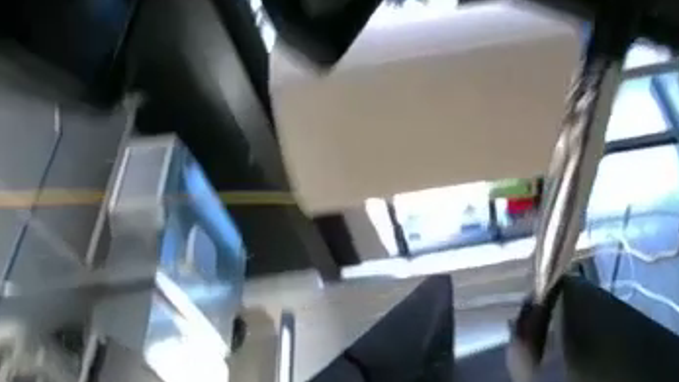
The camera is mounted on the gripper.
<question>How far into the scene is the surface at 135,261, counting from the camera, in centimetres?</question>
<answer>368</answer>
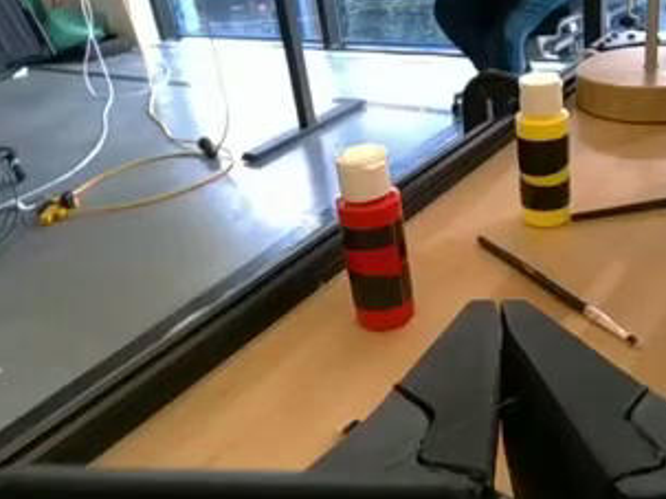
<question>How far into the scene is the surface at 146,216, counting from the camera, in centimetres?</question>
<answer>271</answer>
